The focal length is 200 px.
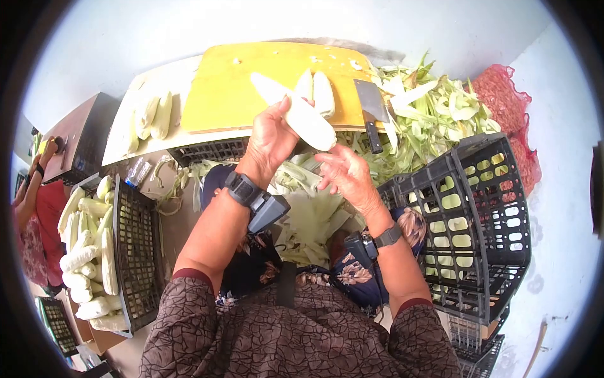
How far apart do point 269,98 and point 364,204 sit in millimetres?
237

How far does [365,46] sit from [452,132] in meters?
0.476

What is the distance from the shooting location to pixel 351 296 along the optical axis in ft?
1.165

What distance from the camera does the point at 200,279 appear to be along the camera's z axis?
21.4 cm

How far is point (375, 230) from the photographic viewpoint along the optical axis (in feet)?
1.002

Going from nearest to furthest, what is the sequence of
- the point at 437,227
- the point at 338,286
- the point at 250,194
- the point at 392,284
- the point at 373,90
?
1. the point at 250,194
2. the point at 392,284
3. the point at 338,286
4. the point at 437,227
5. the point at 373,90

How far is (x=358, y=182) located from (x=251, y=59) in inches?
20.28

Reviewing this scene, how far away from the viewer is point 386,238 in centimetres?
29.7

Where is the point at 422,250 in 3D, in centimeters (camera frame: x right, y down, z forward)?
(34.8, 18.0, 46.8)

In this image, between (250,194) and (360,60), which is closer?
(250,194)

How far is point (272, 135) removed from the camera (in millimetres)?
267

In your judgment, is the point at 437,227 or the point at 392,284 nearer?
the point at 392,284

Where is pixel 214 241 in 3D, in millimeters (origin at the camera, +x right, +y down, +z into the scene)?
(-122, 72, 244)

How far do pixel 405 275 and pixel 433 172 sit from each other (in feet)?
0.754

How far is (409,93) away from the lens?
0.481 meters

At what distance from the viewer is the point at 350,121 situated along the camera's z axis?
0.490m

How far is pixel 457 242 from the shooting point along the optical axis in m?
0.458

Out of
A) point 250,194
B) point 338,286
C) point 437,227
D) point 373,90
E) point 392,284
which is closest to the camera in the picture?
point 250,194

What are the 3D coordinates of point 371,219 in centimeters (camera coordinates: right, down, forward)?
(11.4, 5.0, 30.5)

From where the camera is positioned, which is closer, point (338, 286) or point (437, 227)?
point (338, 286)

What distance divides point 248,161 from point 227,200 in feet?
0.207

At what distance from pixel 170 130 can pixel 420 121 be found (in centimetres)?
69.6

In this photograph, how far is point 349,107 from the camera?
502mm
